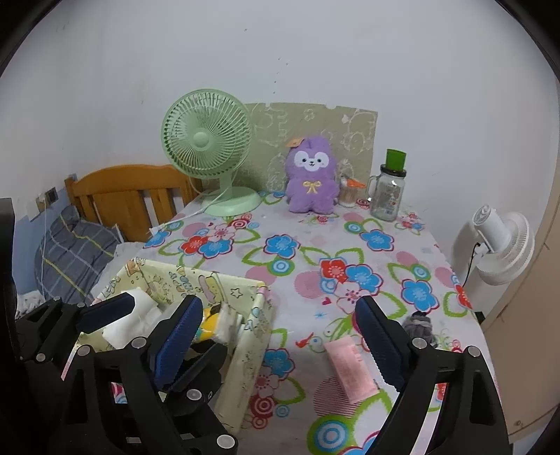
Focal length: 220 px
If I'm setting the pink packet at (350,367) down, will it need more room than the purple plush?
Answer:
no
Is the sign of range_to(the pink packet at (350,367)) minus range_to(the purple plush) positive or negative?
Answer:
negative
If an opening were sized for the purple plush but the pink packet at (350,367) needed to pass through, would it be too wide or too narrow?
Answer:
too wide
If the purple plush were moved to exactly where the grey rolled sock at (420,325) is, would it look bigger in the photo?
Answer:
yes
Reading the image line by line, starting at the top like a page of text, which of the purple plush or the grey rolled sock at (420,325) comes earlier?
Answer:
the purple plush
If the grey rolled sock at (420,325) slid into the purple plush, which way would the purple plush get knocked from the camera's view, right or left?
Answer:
left
